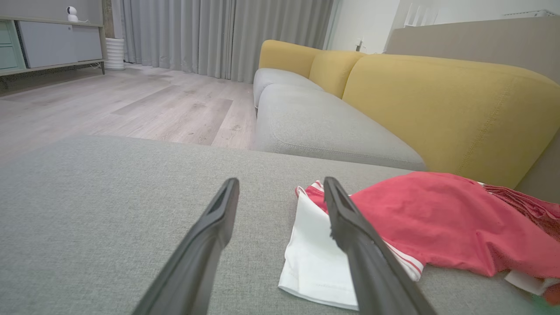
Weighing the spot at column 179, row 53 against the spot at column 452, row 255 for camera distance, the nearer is the spot at column 452, row 255.
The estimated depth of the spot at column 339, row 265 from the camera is 21.5 cm.
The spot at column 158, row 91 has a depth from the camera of 207.1 cm.
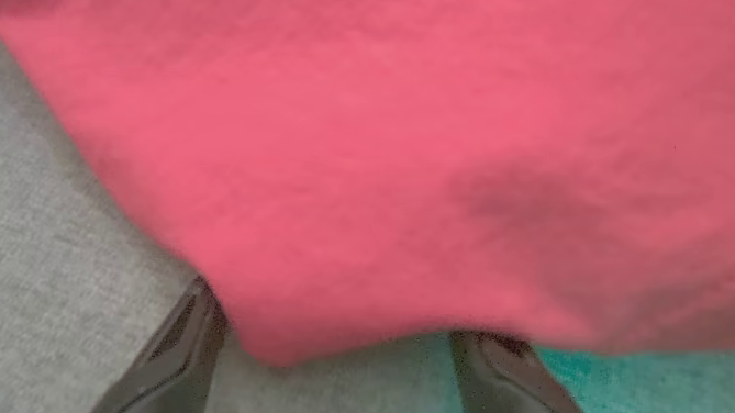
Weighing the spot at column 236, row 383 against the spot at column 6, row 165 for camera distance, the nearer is the spot at column 236, row 383.
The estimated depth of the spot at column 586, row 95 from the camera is 9.2 cm.
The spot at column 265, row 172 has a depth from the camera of 9.9 cm.
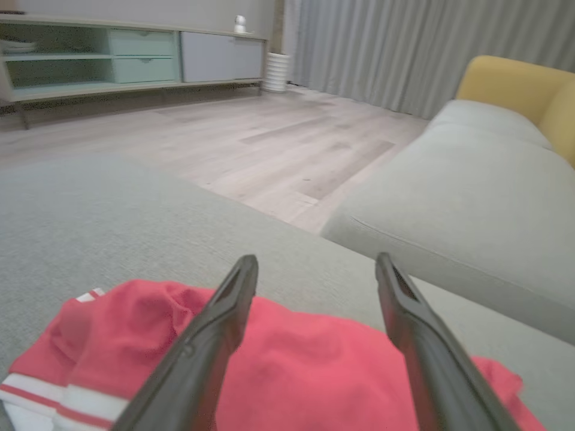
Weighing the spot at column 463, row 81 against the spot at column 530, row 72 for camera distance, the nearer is the spot at column 530, row 72.
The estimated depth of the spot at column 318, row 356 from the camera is 15.3 cm.
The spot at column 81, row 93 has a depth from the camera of 172.4 cm.
